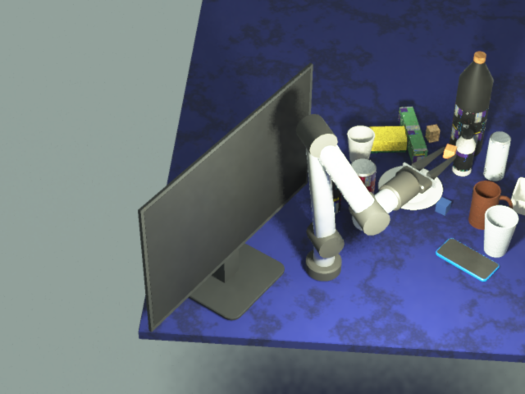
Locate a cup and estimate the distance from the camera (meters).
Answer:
(360, 142), 3.203 meters

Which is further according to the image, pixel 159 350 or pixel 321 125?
pixel 159 350

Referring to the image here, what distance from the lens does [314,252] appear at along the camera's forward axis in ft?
9.39

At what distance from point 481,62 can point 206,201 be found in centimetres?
88.1

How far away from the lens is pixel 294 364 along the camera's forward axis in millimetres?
3891

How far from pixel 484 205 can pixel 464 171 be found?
0.21 meters

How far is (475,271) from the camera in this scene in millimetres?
2901

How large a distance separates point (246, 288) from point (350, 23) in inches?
44.97

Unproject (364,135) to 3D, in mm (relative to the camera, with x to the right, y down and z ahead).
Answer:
(273, -163, 3187)

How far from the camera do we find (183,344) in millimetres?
3948

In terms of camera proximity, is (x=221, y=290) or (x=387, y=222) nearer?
(x=387, y=222)

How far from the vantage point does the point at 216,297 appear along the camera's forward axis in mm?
2832

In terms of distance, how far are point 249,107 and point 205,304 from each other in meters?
0.75

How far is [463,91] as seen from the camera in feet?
10.10

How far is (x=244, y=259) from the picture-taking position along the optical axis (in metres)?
2.92

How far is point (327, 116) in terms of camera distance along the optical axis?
333.3cm

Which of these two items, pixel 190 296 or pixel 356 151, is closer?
pixel 190 296

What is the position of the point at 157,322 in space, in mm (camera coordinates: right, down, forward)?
(-233, 279, 2641)
